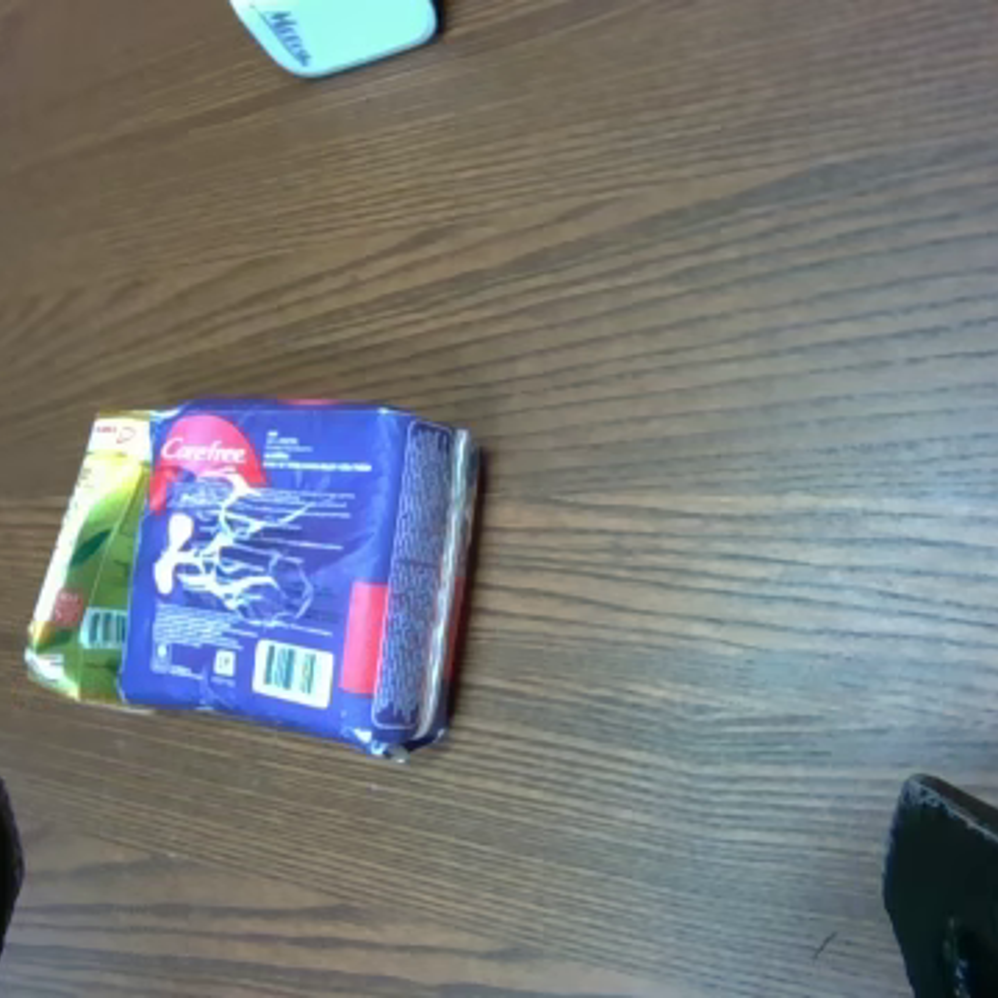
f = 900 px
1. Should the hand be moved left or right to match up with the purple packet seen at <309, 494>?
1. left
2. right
1
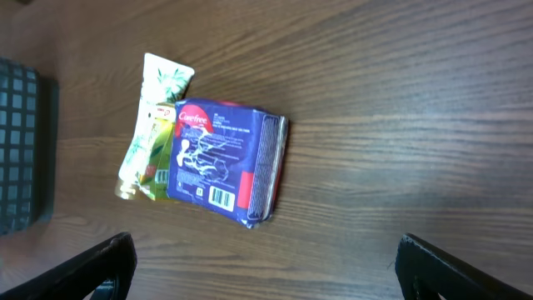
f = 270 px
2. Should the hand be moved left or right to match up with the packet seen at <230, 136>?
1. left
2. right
1
